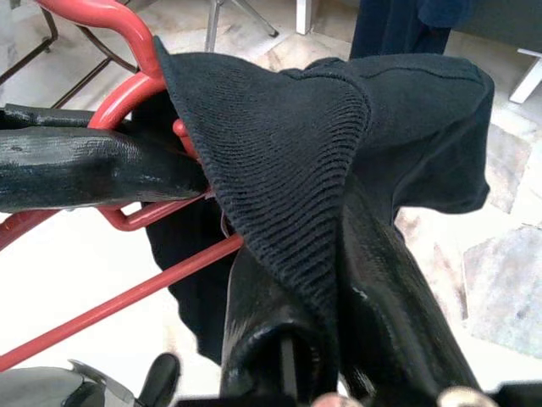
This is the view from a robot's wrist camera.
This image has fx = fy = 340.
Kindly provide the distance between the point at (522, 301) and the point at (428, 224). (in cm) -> 25.8 centimetres
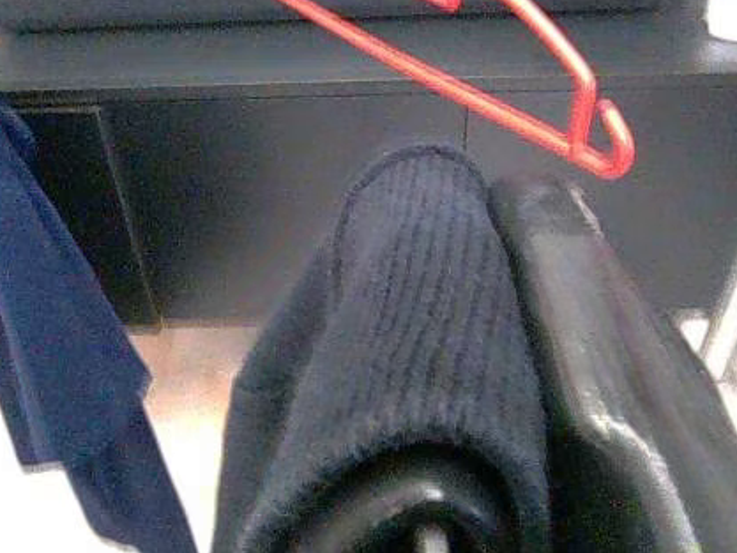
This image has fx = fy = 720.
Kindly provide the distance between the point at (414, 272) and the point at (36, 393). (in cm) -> 47.6 centimetres
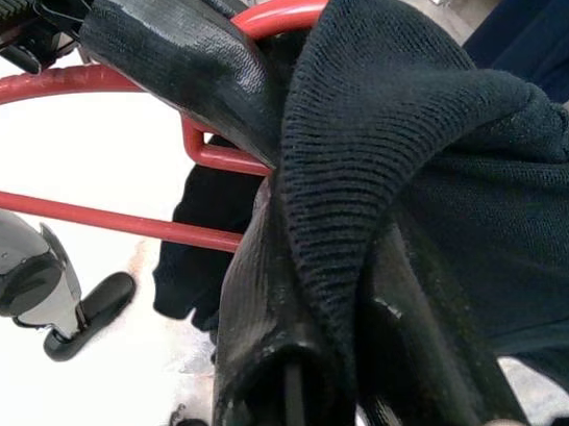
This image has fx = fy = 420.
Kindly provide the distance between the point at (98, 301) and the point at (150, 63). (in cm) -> 76.1 centimetres
